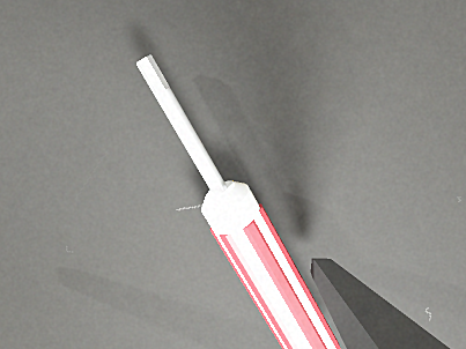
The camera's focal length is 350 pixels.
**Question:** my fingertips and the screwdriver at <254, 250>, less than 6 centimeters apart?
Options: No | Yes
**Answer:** Yes

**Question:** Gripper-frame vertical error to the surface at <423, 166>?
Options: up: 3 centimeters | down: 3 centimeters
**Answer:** up: 3 centimeters

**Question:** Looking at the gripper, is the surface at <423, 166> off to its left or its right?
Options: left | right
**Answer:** right

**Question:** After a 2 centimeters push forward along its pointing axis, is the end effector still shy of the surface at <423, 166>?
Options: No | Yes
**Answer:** No

